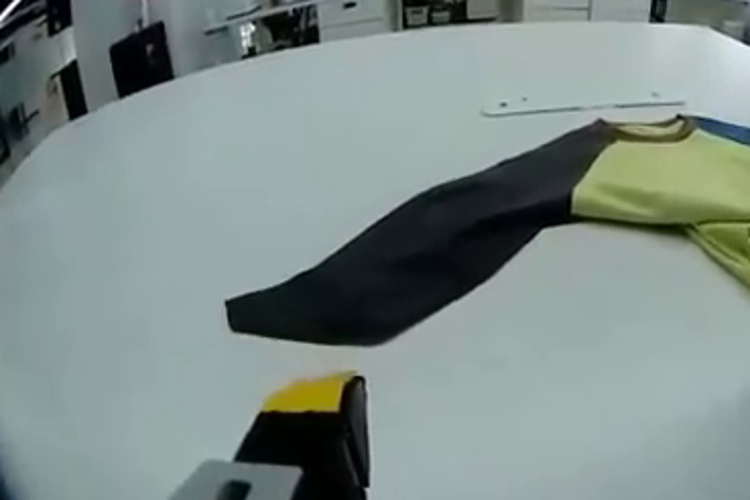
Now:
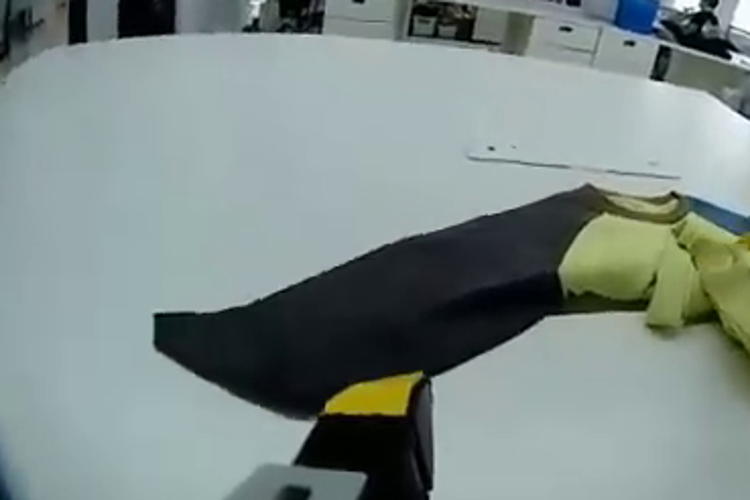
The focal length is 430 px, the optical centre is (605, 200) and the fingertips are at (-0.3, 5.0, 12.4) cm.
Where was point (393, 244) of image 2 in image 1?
[422, 195]
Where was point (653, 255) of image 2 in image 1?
[665, 171]
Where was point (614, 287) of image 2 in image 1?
[631, 203]
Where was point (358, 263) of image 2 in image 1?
[394, 215]
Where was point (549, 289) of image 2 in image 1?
[570, 208]
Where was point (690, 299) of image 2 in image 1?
[705, 207]
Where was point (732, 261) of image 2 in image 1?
[742, 169]
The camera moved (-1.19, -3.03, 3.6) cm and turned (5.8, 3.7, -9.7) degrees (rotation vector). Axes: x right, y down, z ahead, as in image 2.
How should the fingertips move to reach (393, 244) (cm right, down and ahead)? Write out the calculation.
In image 1: (422, 195)
Lens distortion: too large to triangulate
Depth ~ 31.3 cm
Right of the camera ~ -17.0 cm
Down from the camera ~ 3.6 cm
Offset = (right, down, depth) - fingertips = (-17.0, 3.6, 31.3) - (-0.3, 5.0, 12.4) = (-16.7, -1.4, 18.9) cm
Between the fingers? no
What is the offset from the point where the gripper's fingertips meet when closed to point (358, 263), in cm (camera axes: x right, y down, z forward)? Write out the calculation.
In image 1: (394, 215)
Lens distortion: too large to triangulate
Depth ~ 28.1 cm
Right of the camera ~ -18.4 cm
Down from the camera ~ 4.7 cm
Offset = (right, down, depth) - fingertips = (-18.4, 4.7, 28.1) - (-0.3, 5.0, 12.4) = (-18.1, -0.3, 15.7) cm
Between the fingers? no
